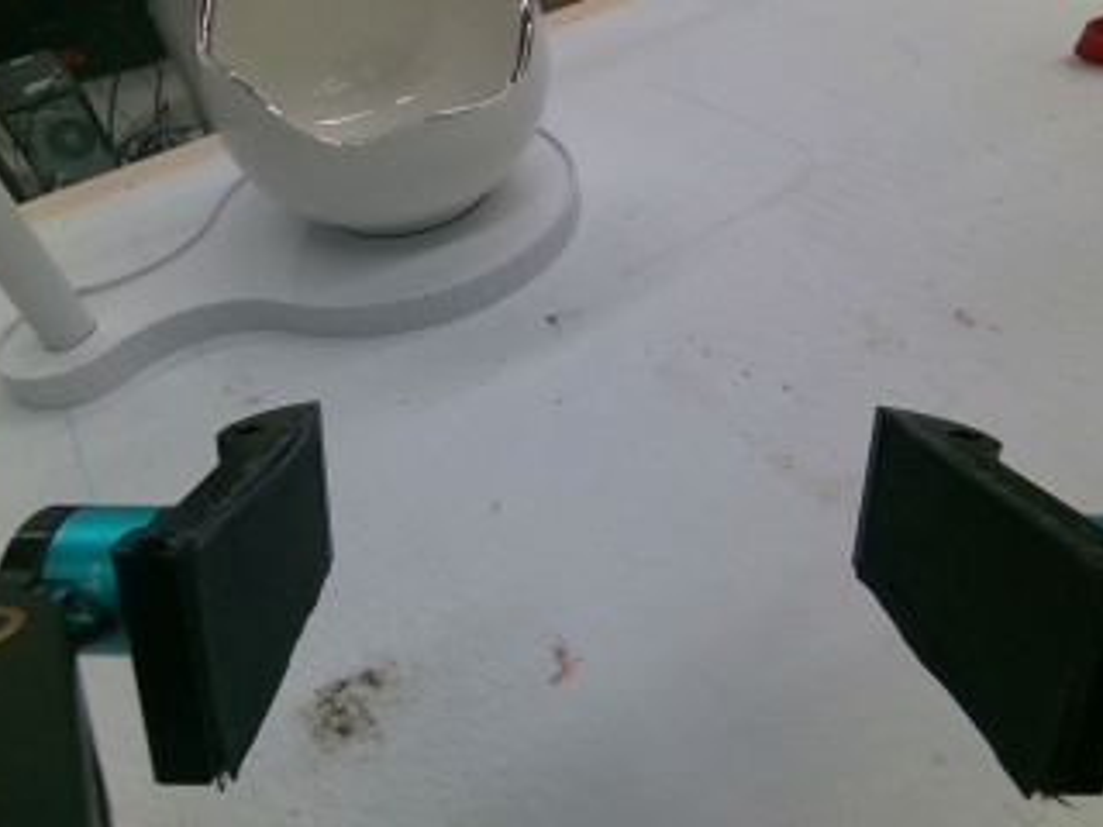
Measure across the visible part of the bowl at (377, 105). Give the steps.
True span ≈ 12.2 cm
Opposite edges: (211, 117), (539, 117)
Apparent span = 539 - 211 = 328 px
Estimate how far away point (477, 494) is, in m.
0.234
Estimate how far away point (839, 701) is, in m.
0.177
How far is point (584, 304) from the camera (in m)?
0.297
